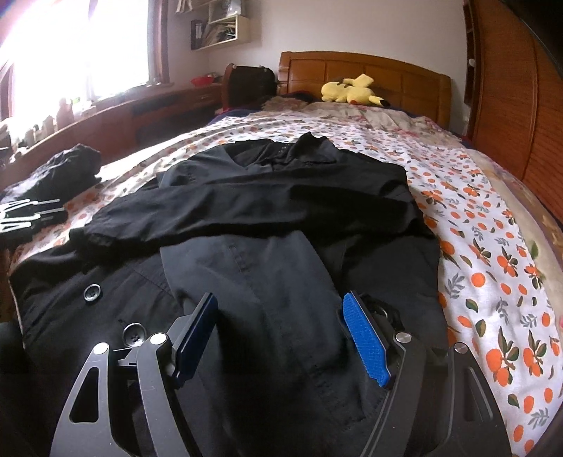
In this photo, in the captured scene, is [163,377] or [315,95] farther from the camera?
[315,95]

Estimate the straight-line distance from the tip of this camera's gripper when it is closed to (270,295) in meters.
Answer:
0.02

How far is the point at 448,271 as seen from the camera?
7.67 inches

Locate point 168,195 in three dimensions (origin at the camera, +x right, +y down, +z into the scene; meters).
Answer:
(-0.148, -0.057, 0.252)

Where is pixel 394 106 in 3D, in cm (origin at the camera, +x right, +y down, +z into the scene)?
(81.8, -95.8, 119.4)

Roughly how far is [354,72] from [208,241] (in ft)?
6.07

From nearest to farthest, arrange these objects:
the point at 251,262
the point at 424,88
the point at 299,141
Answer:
the point at 251,262, the point at 299,141, the point at 424,88

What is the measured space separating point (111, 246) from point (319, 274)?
235 millimetres

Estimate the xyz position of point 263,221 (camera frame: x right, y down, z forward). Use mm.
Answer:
(-18, -17, 213)

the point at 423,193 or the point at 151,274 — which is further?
the point at 423,193

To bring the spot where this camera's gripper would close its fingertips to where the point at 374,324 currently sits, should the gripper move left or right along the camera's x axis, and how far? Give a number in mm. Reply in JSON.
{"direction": "right", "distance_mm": 39}

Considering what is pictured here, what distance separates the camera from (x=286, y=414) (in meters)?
0.08

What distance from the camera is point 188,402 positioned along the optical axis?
0.288 ft

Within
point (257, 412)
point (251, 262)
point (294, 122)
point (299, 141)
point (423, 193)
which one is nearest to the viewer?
point (257, 412)

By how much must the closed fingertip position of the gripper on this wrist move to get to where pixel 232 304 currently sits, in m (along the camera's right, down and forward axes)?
(-0.033, 0.006, 0.005)

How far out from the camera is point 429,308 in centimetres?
14.0

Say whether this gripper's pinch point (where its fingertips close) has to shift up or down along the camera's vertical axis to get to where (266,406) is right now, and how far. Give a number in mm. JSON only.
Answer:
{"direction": "down", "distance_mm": 45}

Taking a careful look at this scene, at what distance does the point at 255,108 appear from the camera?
1.26 meters

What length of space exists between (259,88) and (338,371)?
1.78 metres

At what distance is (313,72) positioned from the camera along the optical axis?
1.41 m

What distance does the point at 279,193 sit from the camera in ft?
0.76

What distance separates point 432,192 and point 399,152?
260 mm

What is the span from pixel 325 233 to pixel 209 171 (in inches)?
10.24

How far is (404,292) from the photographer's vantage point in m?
0.17

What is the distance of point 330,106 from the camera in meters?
1.26

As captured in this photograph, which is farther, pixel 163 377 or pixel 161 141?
pixel 161 141

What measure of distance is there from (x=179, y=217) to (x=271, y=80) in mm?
1822
